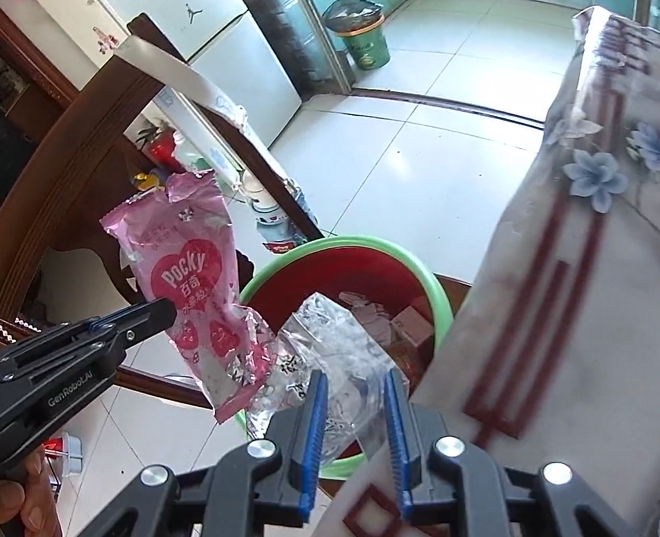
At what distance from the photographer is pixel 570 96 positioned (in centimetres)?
27.1

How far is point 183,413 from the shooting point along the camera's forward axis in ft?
3.81

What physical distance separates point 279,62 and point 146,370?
1.59m

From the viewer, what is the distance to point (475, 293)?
0.24 metres

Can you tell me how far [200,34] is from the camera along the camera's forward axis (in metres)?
1.09

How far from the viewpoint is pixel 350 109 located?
154.2cm

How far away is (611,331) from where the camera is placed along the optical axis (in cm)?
17.3

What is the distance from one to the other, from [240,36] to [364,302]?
134.6 cm

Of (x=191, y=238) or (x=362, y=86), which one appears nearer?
(x=191, y=238)

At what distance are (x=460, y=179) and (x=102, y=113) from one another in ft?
3.60

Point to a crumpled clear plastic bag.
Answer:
(336, 344)

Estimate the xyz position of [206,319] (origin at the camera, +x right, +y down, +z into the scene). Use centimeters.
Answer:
(-7.9, 3.2, 21.5)

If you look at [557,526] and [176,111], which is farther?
[176,111]

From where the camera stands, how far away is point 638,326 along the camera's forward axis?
16.6 cm

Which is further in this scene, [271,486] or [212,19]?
[212,19]

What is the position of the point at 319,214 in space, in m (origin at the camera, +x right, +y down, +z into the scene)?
(-0.042, -0.202, 1.315)

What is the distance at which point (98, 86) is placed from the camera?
30.5 centimetres

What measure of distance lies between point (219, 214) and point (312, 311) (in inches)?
3.94
